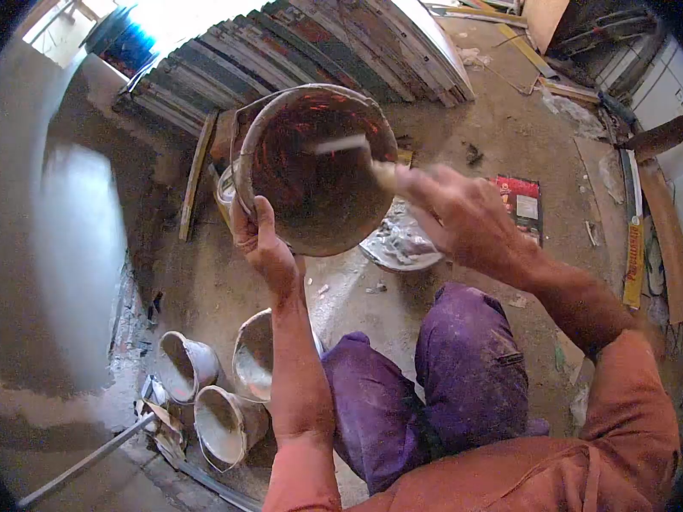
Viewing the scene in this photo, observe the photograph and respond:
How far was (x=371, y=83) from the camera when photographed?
0.767m

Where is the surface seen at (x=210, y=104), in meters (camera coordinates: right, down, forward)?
(-0.566, -0.661, 0.899)

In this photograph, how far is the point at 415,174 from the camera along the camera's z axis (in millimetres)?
249

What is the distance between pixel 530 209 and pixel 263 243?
73.9 cm

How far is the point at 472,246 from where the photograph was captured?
232 millimetres

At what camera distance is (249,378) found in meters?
0.635

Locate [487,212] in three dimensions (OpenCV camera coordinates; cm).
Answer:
(13.7, -4.2, 21.7)

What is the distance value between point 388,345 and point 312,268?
1.067ft

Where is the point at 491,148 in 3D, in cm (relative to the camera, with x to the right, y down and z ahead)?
(50.2, -36.2, 72.3)

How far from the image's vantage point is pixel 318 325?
76.1 centimetres

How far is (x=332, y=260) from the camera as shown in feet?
2.645

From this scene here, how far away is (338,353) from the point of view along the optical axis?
385 mm

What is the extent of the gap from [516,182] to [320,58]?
75.1 cm

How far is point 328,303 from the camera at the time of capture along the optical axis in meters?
0.765

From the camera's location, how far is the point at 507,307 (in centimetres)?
57.4

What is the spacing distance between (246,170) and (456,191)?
23.0cm
